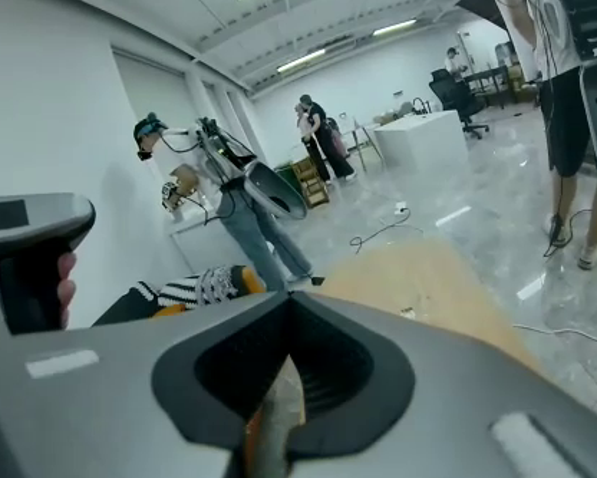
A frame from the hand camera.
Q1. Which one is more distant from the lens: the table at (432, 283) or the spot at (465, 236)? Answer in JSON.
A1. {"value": "spot at (465, 236)"}

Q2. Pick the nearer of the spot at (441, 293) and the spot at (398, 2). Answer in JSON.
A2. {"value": "spot at (441, 293)"}

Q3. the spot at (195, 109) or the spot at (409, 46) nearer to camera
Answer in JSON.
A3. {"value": "spot at (195, 109)"}

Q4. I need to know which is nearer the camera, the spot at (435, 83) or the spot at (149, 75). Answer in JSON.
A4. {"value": "spot at (149, 75)"}

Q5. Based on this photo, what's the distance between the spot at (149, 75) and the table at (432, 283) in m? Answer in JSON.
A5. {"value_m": 2.89}

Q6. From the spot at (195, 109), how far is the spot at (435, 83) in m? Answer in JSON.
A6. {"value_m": 3.55}

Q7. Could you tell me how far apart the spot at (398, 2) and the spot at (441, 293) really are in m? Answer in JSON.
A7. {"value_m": 5.08}

